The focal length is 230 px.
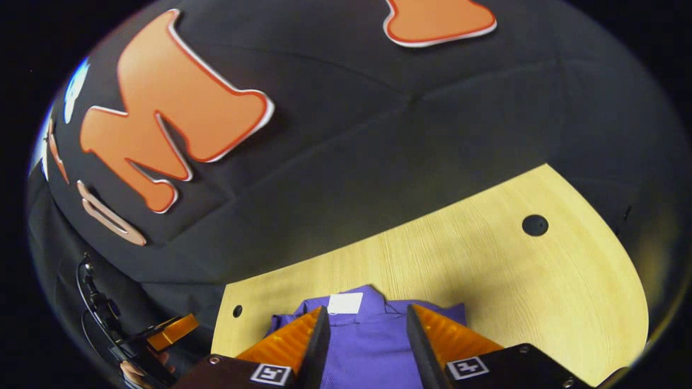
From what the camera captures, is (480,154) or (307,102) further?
(480,154)

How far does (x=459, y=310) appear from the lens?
0.956ft

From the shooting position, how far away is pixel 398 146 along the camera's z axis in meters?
0.322

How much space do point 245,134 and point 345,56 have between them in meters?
0.166

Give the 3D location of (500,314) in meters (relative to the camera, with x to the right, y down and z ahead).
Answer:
(0.244, 0.209, 0.247)

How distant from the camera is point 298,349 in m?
0.085

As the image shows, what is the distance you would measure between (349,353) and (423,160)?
41.3 centimetres

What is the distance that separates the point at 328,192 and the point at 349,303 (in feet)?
0.859

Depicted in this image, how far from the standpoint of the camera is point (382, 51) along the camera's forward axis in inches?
8.18

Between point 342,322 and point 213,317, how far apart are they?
83.3 cm

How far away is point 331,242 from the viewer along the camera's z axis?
0.528m

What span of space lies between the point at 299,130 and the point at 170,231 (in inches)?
16.74

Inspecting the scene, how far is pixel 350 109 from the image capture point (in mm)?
268

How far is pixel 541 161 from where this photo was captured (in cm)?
37.6

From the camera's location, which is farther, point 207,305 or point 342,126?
point 207,305

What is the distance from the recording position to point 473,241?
0.387 meters

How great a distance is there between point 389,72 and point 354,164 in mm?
164

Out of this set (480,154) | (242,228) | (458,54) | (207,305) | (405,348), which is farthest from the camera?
(207,305)

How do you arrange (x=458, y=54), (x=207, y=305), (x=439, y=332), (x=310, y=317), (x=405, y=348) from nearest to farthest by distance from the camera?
(x=439, y=332) < (x=310, y=317) < (x=458, y=54) < (x=405, y=348) < (x=207, y=305)

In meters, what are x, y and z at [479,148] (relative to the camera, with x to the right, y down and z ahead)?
(0.226, -0.096, 0.334)

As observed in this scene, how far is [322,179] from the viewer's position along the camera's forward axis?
1.180 feet

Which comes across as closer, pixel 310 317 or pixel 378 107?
pixel 310 317

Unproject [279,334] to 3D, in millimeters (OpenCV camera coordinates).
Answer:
(-38, 86, 98)
